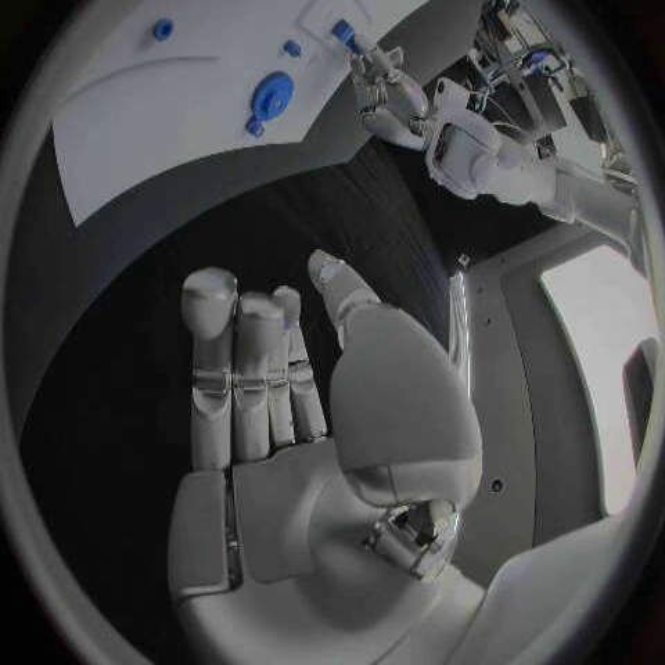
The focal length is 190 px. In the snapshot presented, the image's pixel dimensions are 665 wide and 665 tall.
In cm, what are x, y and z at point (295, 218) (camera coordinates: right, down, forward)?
(-14.2, -41.4, 78.0)

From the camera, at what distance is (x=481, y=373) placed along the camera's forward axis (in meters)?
1.320

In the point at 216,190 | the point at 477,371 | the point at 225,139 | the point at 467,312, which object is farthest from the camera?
the point at 467,312

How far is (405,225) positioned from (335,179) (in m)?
0.963

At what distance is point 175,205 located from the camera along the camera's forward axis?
19.3cm

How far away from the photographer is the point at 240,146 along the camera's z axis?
0.204m

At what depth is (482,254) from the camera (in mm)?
2006

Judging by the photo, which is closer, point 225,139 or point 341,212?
point 225,139

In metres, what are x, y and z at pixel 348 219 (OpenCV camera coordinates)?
(0.128, -0.542, 1.038)

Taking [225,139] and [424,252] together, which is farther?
[424,252]

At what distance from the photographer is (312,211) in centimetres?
85.4

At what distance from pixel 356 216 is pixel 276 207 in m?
0.590

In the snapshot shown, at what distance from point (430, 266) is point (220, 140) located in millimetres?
2269

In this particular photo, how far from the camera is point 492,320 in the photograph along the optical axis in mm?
1476

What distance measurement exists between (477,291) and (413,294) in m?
1.223

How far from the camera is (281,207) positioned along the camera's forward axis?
73.3 centimetres

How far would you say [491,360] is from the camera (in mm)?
1290

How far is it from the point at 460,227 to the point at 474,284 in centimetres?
66.7

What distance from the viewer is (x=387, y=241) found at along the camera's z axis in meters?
1.320

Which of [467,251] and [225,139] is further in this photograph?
[467,251]

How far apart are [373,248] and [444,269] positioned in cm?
202.1

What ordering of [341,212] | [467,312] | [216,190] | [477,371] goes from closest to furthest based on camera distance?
[216,190] < [341,212] < [477,371] < [467,312]

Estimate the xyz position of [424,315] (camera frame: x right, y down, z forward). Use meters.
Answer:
(0.895, -0.126, 1.576)
